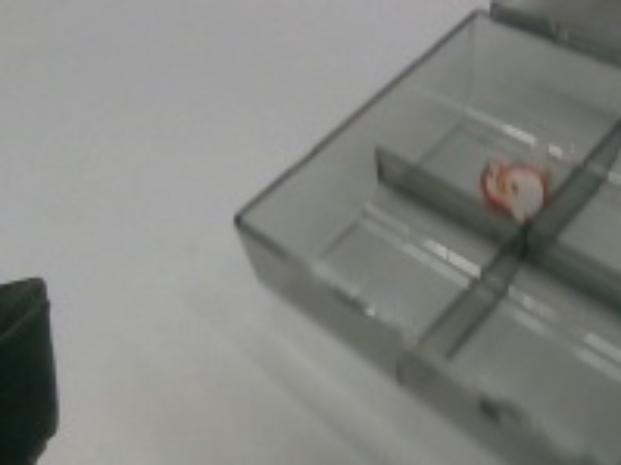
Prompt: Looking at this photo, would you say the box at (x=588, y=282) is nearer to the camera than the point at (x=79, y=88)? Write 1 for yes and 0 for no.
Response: 1

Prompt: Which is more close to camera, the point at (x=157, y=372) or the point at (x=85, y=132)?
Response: The point at (x=157, y=372).

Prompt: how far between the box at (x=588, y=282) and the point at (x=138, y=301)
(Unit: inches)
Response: Just about 6.1 in.

